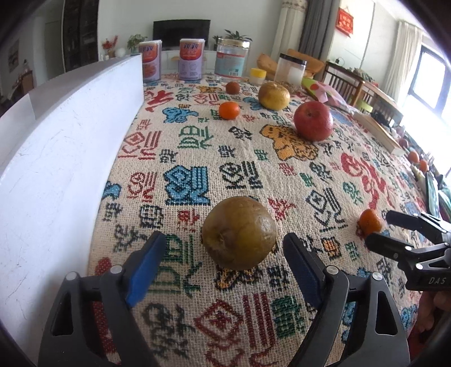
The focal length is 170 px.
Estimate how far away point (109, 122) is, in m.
0.16
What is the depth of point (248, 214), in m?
0.10
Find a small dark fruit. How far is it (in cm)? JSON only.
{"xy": [232, 87], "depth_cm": 33.7}
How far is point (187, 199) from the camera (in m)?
0.15
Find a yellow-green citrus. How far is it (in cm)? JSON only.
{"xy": [274, 95], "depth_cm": 28.6}
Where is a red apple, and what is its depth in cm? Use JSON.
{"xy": [313, 121], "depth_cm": 22.2}
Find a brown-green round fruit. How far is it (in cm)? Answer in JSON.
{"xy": [239, 232], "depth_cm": 9.4}
